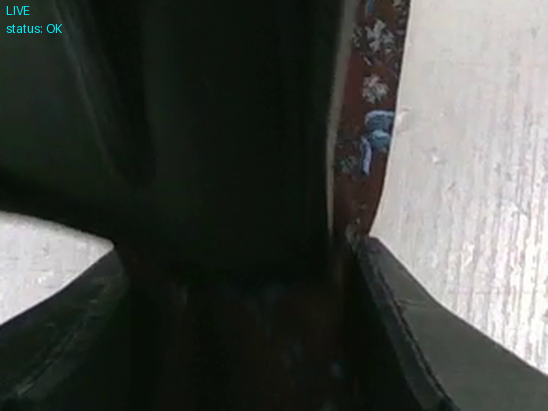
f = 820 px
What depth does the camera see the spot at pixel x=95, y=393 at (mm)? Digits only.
94
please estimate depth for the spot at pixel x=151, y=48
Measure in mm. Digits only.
74
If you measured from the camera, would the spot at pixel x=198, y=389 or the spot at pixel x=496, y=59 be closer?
spot at pixel x=198, y=389
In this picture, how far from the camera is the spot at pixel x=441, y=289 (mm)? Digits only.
153
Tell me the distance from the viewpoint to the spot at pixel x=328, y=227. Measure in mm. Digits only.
110
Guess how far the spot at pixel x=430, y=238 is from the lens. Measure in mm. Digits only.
152
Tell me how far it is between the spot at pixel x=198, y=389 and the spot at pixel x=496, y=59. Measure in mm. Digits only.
80
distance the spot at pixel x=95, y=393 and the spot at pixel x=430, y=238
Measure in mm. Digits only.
78
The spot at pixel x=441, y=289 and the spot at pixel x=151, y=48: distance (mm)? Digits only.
94
